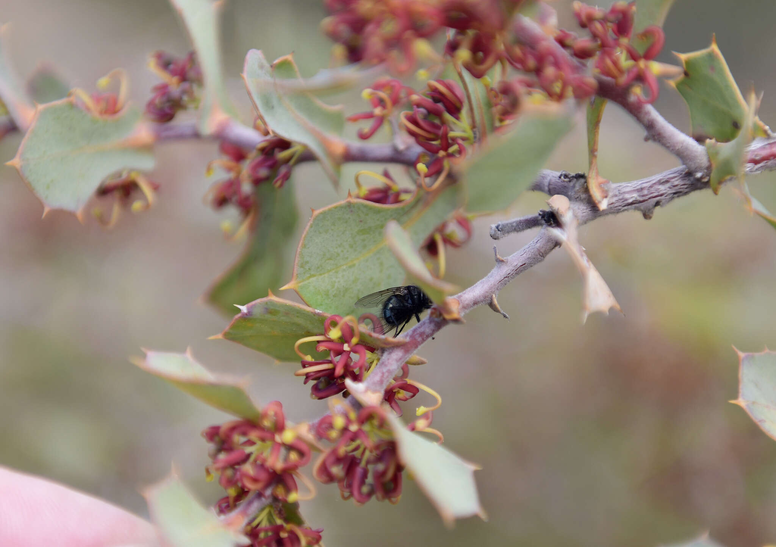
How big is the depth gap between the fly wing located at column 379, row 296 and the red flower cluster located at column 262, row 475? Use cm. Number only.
2
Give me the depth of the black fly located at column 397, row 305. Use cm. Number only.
9
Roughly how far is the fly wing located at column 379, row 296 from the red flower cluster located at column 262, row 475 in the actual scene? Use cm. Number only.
3
